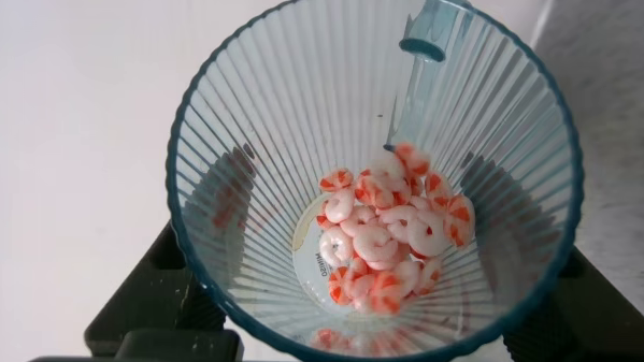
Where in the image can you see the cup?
(375, 175)

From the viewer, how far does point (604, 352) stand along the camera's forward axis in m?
0.063

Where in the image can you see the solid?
[387,240]

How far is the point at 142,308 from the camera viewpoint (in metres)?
0.071

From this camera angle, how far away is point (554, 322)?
0.071 metres

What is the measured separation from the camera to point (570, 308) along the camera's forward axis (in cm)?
7.0
